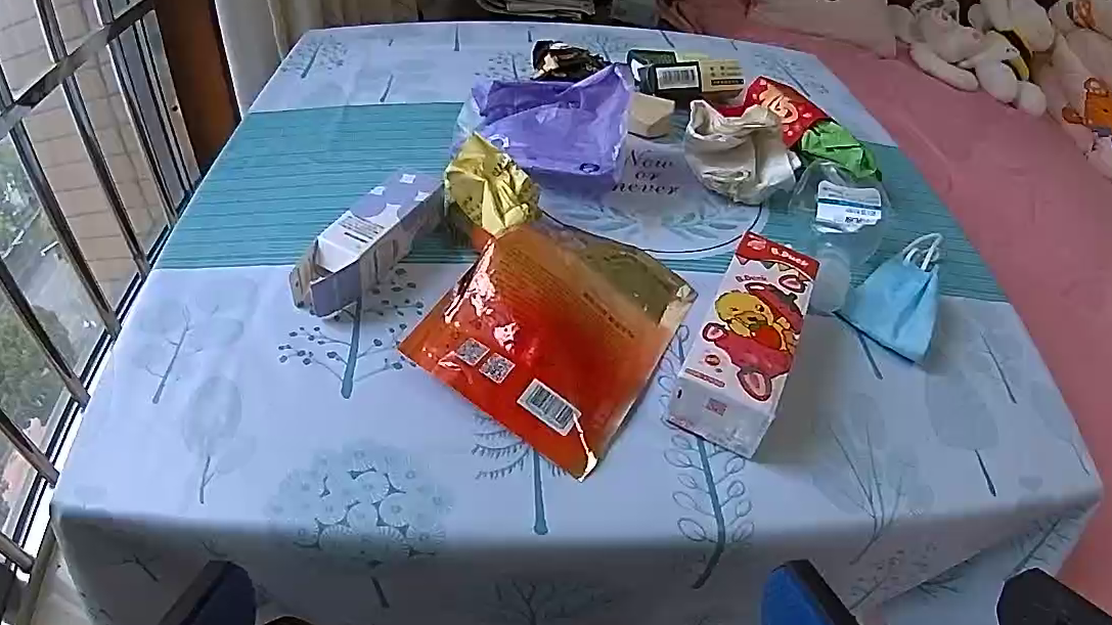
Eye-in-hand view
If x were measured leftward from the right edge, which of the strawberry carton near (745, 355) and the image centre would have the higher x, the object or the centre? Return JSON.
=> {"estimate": "the centre"}
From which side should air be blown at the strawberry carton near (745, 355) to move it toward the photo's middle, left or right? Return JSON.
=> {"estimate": "right"}
